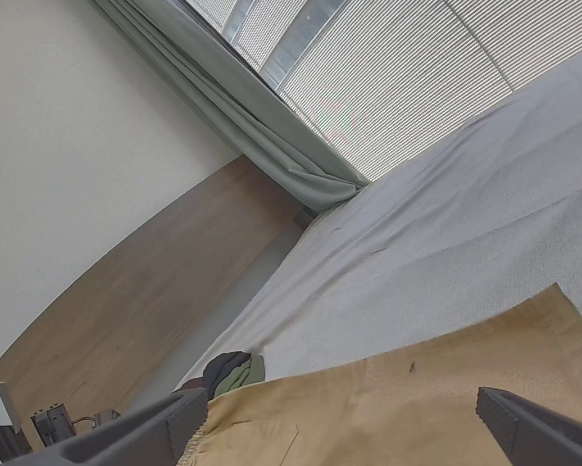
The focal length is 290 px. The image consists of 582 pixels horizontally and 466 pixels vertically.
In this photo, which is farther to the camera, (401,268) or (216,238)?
(216,238)

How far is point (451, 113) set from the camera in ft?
2.996

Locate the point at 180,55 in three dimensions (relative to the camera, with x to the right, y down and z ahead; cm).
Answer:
(-53.0, -81.0, 121.4)

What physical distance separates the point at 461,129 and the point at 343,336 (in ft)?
2.413

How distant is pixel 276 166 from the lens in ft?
4.143

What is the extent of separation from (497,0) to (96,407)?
1.761m

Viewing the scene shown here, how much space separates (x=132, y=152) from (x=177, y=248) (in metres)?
0.486

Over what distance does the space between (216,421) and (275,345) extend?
208 millimetres

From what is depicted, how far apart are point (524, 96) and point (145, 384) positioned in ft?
4.469

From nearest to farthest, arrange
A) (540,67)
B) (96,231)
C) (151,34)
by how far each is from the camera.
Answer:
(540,67)
(96,231)
(151,34)

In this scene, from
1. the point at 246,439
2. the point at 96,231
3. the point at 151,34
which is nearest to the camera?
the point at 246,439

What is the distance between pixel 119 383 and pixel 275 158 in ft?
3.347

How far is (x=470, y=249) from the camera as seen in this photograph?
0.297 metres

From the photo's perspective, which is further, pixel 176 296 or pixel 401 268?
pixel 176 296

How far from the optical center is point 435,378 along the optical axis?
0.621 feet

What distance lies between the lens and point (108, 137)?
1150 mm

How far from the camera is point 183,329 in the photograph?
37.90 inches

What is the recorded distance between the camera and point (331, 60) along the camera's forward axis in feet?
3.453

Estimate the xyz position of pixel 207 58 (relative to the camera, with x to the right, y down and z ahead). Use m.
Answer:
(-0.380, -0.751, 1.160)

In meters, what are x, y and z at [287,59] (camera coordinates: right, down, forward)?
(-0.035, -0.736, 1.151)

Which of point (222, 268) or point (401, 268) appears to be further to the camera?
point (222, 268)

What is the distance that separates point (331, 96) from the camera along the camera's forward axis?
44.26 inches

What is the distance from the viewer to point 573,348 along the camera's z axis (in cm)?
11.8
